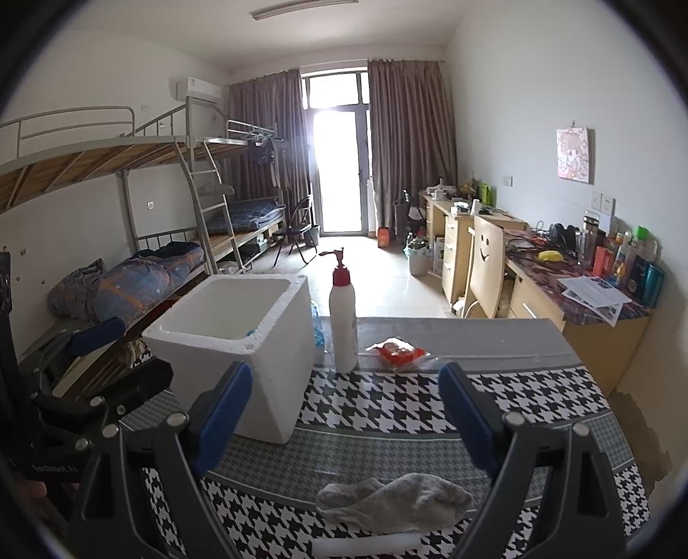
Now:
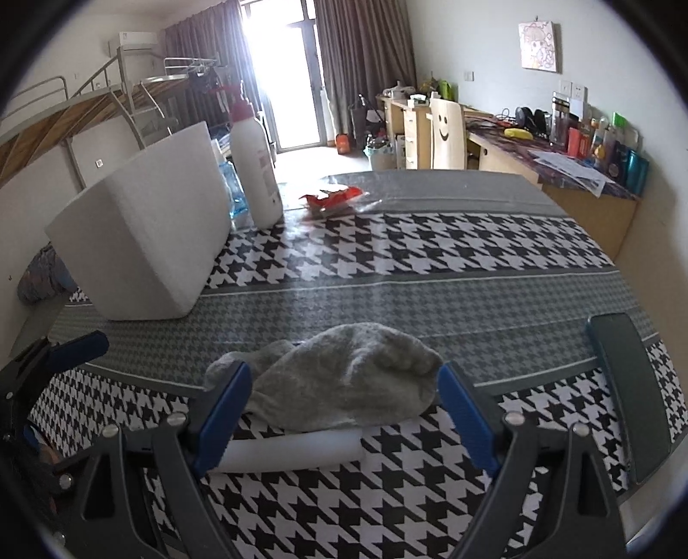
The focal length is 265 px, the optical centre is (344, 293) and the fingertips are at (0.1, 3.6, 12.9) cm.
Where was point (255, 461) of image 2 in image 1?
[351, 550]
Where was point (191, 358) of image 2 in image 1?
[295, 480]
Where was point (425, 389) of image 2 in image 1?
[459, 512]
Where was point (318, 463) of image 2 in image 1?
[393, 550]
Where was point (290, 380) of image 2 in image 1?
[381, 505]
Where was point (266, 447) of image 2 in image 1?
[359, 543]
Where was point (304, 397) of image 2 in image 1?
[388, 515]
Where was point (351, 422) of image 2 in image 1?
[415, 529]
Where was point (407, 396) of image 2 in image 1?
[448, 515]
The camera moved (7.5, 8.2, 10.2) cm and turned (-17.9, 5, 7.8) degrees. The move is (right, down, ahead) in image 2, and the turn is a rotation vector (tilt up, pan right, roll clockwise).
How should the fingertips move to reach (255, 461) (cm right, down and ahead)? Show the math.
Match in image 1: (351, 550)
Lens distortion: too large to triangulate
Depth by eye ≈ 12.7 cm
Right of the camera ≈ -5.3 cm
Down from the camera ≈ 10.0 cm
Offset = (right, down, depth) − fingertips = (-5.3, 10.0, 12.7) − (0.1, 3.6, 12.9) = (-5.4, 6.4, -0.2) cm
Between the fingers? no
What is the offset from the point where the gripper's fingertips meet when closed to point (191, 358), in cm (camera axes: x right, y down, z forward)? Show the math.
Match in image 1: (295, 480)
Lens distortion: too large to triangulate
Depth by eye ≈ 19.5 cm
Right of the camera ≈ -13.2 cm
Down from the camera ≈ 5.6 cm
Offset = (right, down, depth) − fingertips = (-13.2, 5.6, 19.5) − (0.1, 3.6, 12.9) = (-13.3, 2.0, 6.6) cm
Between the fingers? no
